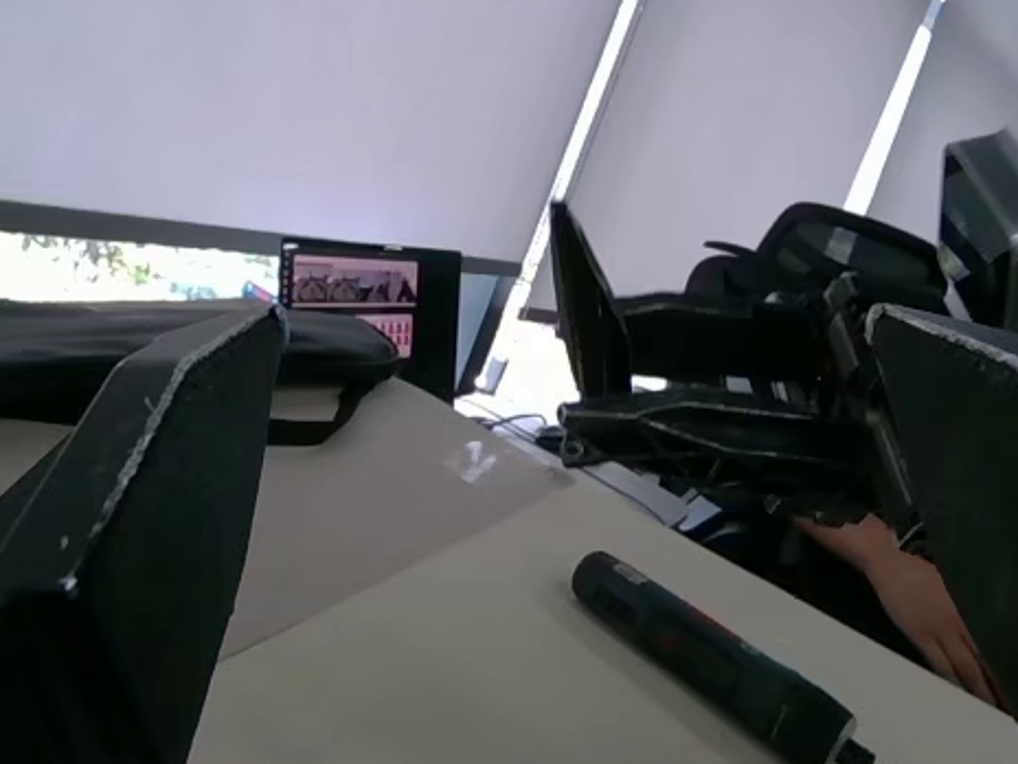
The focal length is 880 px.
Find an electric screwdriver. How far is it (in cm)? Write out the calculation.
Location: (709, 666)
Edge pixels: (707, 699), (748, 644)
Apparent span = √((748 − 707)² + (699 − 644)²) = 69 px
True span ≈ 3.7 cm
Distance = focal length × true span / apparent span = 880 × 3.7 / 69 = 47.2 cm
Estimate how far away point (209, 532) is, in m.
0.079
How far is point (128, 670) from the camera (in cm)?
6.4
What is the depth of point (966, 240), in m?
0.206
